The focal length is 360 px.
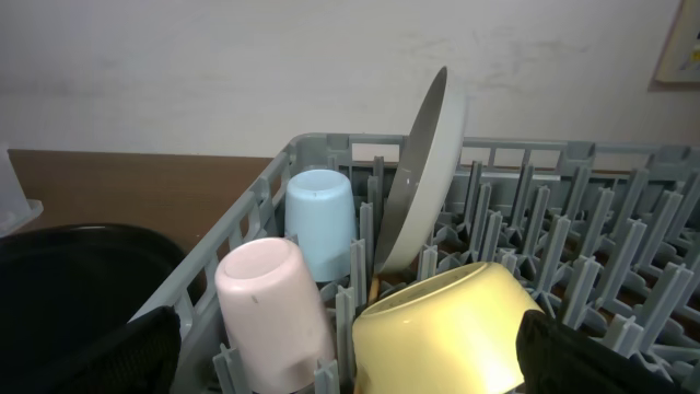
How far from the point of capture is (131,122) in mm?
673

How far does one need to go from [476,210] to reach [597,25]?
35.3 centimetres

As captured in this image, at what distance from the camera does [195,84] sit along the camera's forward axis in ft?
2.027

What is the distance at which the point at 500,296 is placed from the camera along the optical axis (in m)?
0.179

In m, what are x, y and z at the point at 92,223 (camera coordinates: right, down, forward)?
(-0.314, 0.035, 0.435)

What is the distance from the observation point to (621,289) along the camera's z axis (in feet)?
1.099

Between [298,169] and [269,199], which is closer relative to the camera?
[269,199]

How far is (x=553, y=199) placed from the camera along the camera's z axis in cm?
42.1

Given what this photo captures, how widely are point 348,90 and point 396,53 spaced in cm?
9.4

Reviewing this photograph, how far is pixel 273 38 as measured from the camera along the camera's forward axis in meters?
0.560

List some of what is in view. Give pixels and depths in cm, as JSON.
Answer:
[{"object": "pink cup", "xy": [273, 306], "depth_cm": 21.2}]

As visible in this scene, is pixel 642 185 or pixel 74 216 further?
pixel 74 216

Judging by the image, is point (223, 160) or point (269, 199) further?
point (223, 160)

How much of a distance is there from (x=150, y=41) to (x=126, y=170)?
0.228 metres

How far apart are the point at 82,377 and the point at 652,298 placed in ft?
1.089

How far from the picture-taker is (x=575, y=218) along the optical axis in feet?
1.331

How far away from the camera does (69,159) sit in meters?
0.686

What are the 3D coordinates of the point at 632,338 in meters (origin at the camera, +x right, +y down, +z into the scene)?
(0.161, 0.080, 0.198)
